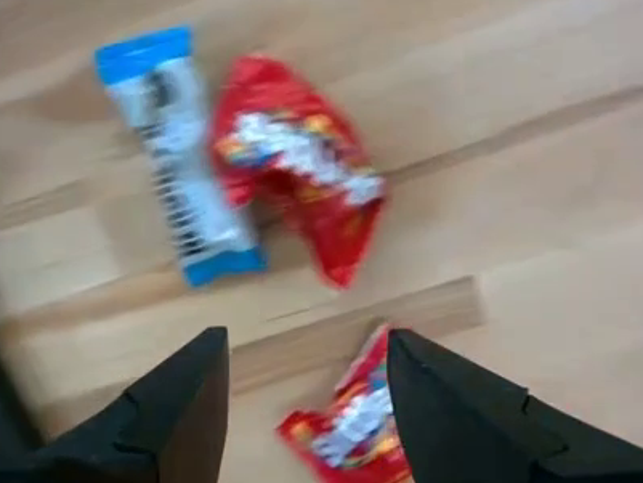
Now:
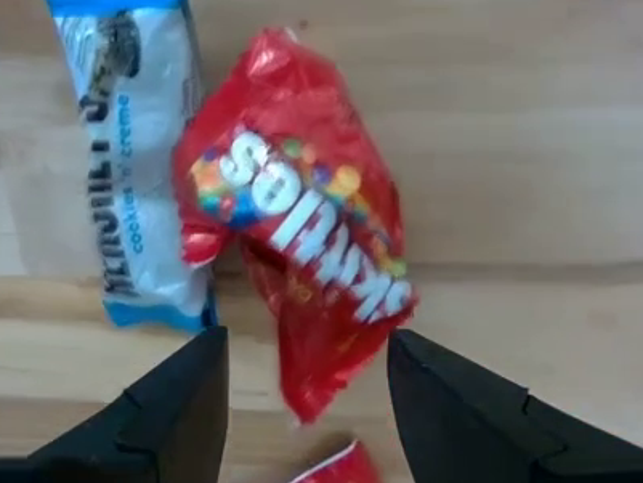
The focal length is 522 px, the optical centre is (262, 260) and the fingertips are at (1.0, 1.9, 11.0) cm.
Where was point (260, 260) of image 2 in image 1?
[278, 192]
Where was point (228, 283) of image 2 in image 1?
[262, 231]
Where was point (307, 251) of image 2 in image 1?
[304, 165]
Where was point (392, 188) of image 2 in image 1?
[350, 123]
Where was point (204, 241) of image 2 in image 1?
[242, 190]
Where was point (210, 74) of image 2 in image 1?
[213, 95]
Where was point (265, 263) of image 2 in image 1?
[282, 193]
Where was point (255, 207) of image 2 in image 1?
[265, 151]
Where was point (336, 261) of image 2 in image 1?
[326, 169]
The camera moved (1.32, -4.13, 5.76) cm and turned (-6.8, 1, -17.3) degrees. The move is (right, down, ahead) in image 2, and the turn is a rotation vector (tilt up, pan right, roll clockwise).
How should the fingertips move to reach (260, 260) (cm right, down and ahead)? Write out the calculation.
Match in image 1: (278, 192)
Lens distortion: small
Without the rotation = (278, 192) rotated by (6.8, -1, 17.3) degrees = (299, 135)
Disparity in y = 135 - 260 = -125 px
Pixels from centre = 135 - 260 = -125 px
Depth = (focal length * move down - pixels from centre * move ahead) / disparity = (522 * (-4.13) - (-125) * 5.76) / (-125) = (-2155.86 - (-720)) / (-125) = -1435.86 / (-125) = 11.5 cm
Right of the camera = (x - centre x) * depth / focal length = (260 - 262) * 11.5 / 522 = 0.0 cm
Down from the camera = (y - centre y) * depth / focal length = (260 - 260) * 11.5 / 522 = 0.0 cm
From the fingertips = (right, down, depth) - fingertips = (0.0, 0.0, 11.5) - (1.0, 1.9, 11.0) = (-1.0, -1.9, 0.5) cm
If I closed now, would that point be between the fingertips? maybe
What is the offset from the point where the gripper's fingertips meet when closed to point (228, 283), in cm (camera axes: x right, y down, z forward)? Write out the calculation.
Match in image 1: (262, 231)
Lens distortion: small
Without the rotation = (262, 231) rotated by (6.8, -1, 17.3) degrees = (271, 169)
Disparity in y = 169 - 283 = -114 px
Pixels from centre = 169 - 260 = -91 px
Depth = (focal length * move down - pixels from centre * move ahead) / disparity = (522 * (-4.13) - (-91) * 5.76) / (-114) = (-2155.86 - (-524.16)) / (-114) = -1631.7 / (-114) = 14.3 cm
Right of the camera = (x - centre x) * depth / focal length = (228 - 262) * 14.3 / 522 = -0.9 cm
Down from the camera = (y - centre y) * depth / focal length = (283 - 260) * 14.3 / 522 = 0.6 cm
From the fingertips = (right, down, depth) - fingertips = (-0.9, 0.6, 14.3) - (1.0, 1.9, 11.0) = (-1.9, -1.3, 3.3) cm
If I closed now, would that point be between the fingertips? no
